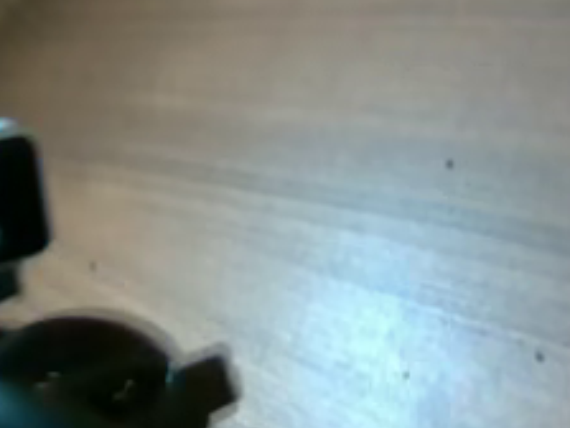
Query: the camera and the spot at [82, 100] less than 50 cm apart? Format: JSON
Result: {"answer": false}
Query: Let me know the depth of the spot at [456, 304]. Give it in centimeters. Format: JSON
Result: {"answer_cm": 42.4}
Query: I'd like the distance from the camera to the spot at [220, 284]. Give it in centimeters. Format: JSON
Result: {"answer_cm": 51.6}
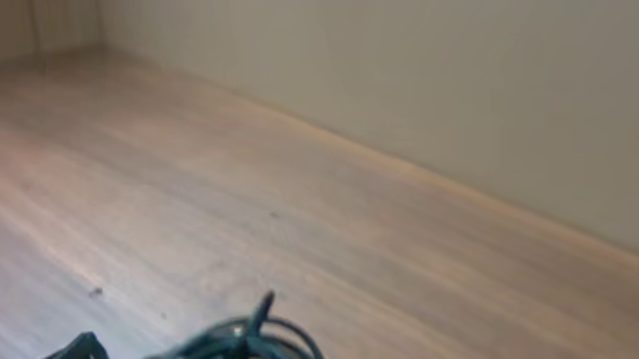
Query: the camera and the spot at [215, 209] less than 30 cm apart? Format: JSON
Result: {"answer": false}
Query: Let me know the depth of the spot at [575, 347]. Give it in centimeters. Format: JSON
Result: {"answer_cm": 47.4}
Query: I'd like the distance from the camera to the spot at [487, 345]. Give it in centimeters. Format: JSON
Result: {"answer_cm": 47.6}
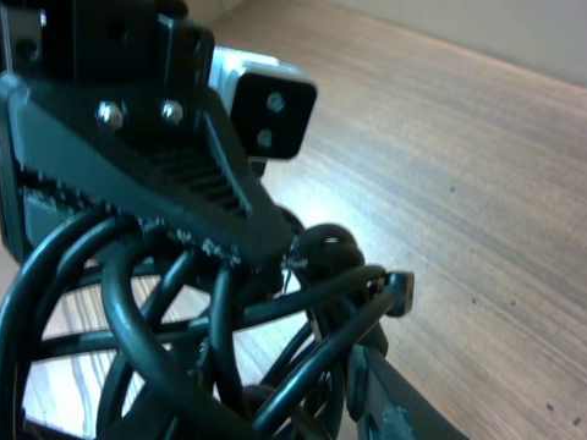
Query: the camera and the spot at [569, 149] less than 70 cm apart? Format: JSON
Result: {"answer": true}
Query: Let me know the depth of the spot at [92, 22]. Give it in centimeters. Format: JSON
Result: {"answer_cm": 11.7}
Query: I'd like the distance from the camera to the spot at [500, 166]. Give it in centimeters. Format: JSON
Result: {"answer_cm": 41.8}
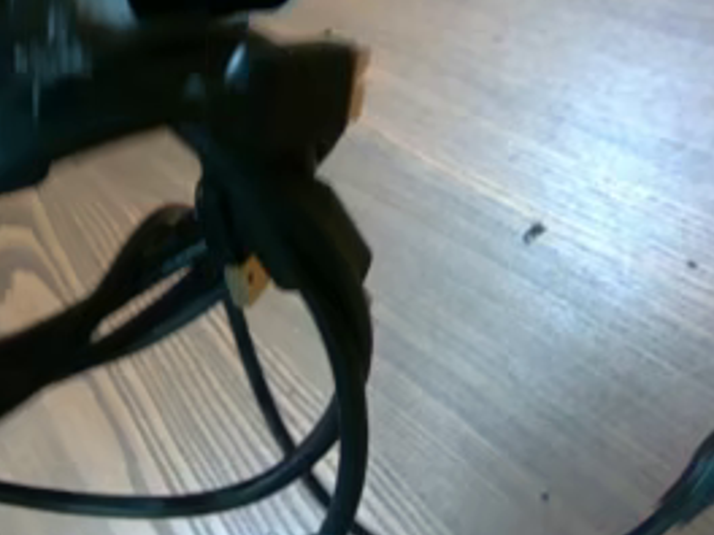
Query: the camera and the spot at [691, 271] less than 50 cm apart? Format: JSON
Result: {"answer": true}
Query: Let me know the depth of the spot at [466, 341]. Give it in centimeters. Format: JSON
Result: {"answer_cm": 41.3}
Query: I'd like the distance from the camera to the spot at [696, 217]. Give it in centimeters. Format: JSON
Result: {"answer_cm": 37.4}
